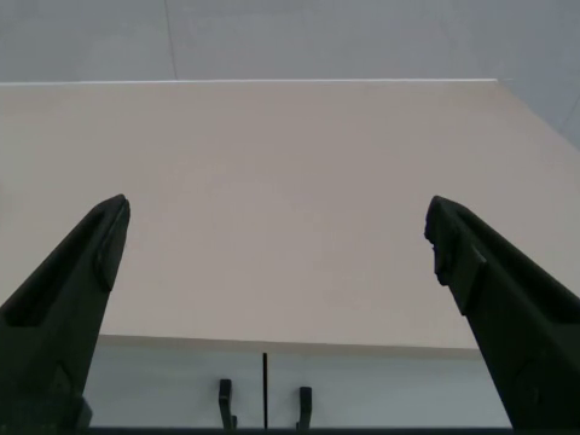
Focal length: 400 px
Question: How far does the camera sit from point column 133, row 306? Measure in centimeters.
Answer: 33.2

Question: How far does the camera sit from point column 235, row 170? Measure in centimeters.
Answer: 47.2

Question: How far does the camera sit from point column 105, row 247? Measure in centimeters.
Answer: 9.6

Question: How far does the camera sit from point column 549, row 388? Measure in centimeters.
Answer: 7.5

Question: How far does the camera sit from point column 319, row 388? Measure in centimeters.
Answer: 38.3

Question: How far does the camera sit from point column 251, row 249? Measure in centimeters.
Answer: 38.4

